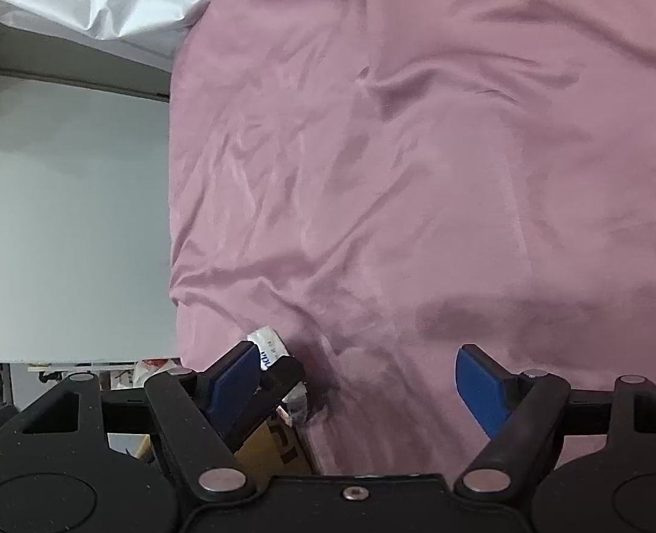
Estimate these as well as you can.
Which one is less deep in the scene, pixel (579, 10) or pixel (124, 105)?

The closer one is pixel (579, 10).

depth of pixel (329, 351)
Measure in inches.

Its depth is about 10.8 inches.

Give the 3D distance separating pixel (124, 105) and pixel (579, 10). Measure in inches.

~62.3 inches

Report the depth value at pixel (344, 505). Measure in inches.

It's about 2.2 inches away.

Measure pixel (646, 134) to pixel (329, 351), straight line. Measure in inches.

It's about 8.3 inches.

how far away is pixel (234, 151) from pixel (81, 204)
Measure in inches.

Close to 44.8 inches.

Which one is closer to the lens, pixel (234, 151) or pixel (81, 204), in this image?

Pixel (234, 151) is closer.

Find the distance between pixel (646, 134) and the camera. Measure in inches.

5.0 inches, roughly.

